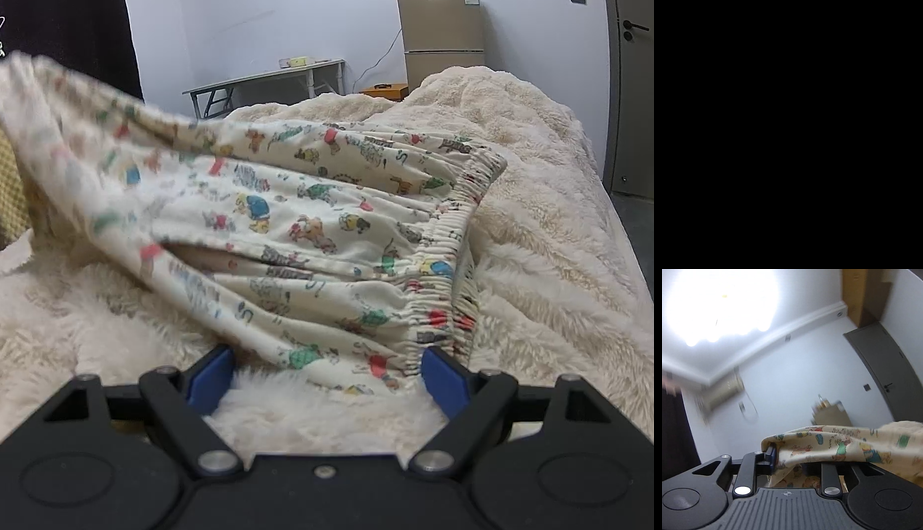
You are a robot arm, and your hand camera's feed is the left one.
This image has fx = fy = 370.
Q: Does the trousers located at x=293, y=222 appear deeper in the image than the spot at pixel x=171, y=275? Return a boolean.
A: true
Q: How much farther than the spot at pixel x=180, y=215 is the spot at pixel x=185, y=37 from the camera? Answer in a sentence.
A: The spot at pixel x=185, y=37 is more remote from the camera than the spot at pixel x=180, y=215 by 206.7 centimeters.
Q: How far is the spot at pixel x=325, y=429 from where the picture was taken? Answer in a sentence.
A: The z-distance from the camera to the spot at pixel x=325, y=429 is 11.7 centimeters.
Q: From the spot at pixel x=171, y=275, how far is the trousers located at x=293, y=222? Answer in a sentence.
A: The vector from the spot at pixel x=171, y=275 to the trousers located at x=293, y=222 has a length of 6.5 centimeters.
